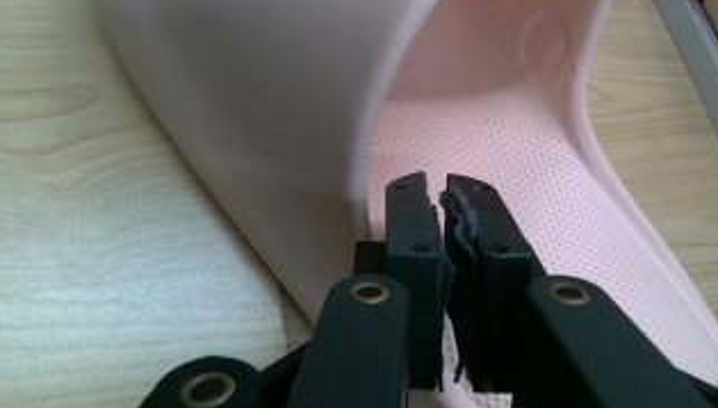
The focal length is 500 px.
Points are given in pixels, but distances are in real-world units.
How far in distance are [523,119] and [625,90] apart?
0.238 ft

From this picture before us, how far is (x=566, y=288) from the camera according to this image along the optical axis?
0.073m

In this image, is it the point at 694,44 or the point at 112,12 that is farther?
the point at 694,44

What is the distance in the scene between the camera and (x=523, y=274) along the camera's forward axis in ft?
0.254

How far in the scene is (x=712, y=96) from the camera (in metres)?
0.210

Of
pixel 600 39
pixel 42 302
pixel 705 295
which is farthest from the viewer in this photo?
pixel 600 39

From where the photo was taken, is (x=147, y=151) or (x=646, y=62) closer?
(x=147, y=151)

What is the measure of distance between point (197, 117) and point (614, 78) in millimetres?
170

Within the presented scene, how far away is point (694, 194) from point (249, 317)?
0.585 feet

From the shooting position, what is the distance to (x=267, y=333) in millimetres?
124

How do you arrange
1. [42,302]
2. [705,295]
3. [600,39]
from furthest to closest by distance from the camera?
1. [600,39]
2. [705,295]
3. [42,302]

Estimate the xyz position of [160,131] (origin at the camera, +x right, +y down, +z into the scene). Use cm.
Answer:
(-5.2, -1.9, 13.4)

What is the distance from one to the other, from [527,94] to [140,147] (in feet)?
0.387

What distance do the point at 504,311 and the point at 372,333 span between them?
0.027 metres

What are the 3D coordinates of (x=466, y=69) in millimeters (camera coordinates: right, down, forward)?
(35, -44, 160)

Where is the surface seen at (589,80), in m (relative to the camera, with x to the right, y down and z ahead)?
(0.093, -0.050, 0.195)

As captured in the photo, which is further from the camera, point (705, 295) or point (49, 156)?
point (705, 295)

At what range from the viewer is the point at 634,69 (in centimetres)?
20.8

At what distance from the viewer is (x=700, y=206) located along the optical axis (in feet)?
0.624

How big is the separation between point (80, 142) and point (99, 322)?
45mm

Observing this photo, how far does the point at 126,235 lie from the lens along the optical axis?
4.82 inches

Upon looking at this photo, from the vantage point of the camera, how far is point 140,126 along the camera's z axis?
133mm

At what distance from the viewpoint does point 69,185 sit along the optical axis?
123 mm
